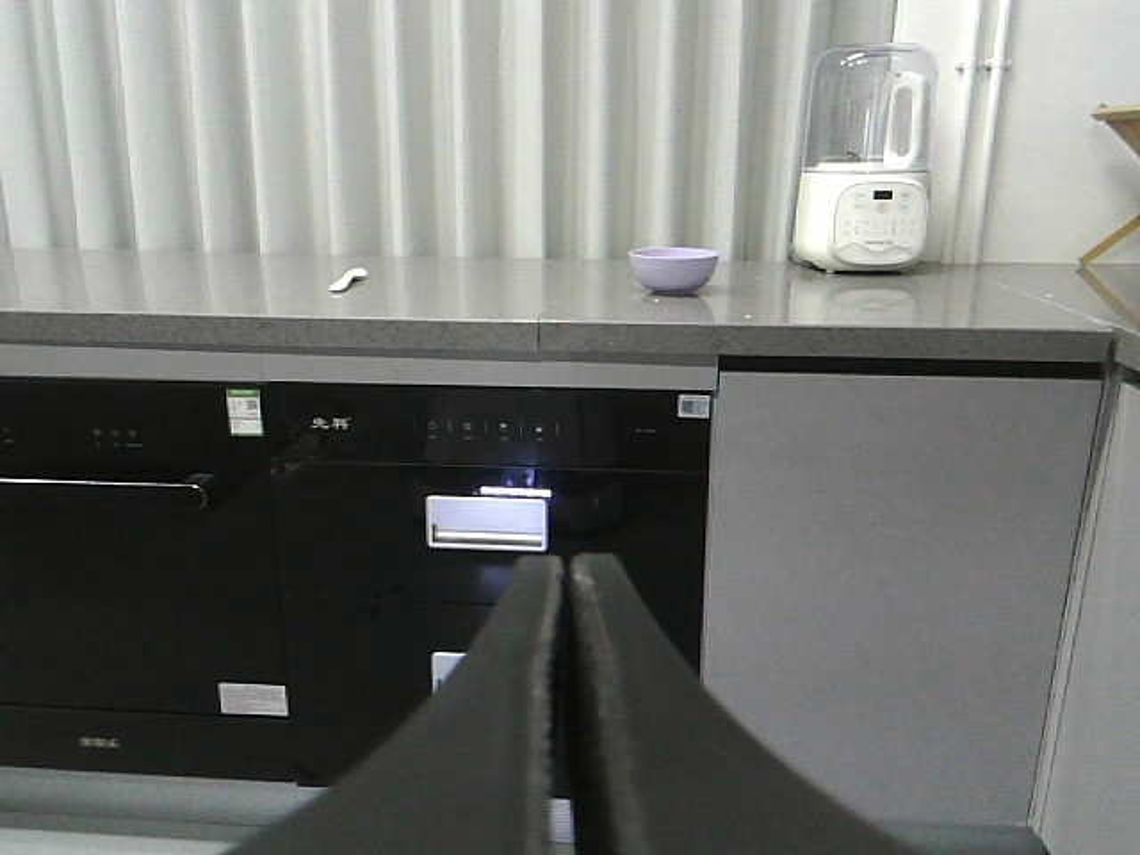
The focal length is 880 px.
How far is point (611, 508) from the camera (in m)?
1.186
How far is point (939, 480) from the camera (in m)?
1.134
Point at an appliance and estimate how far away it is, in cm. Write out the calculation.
Location: (864, 179)
Opposite edges: (856, 269), (878, 46)
Size in the image = √((878 - 856)² + (269 - 46)²) = 224 px
Actual size ≈ 36.3 cm
Depth = focal length · actual size / size in the image = 880 · 36.3 / 224 = 142.6 cm
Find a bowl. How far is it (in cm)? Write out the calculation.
Location: (663, 268)
Opposite edges: (635, 270), (713, 270)
Size in the image = 713 - 635 = 78 px
Actual size ≈ 11.2 cm
Depth = focal length · actual size / size in the image = 880 · 11.2 / 78 = 126.4 cm
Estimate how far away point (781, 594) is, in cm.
120.0
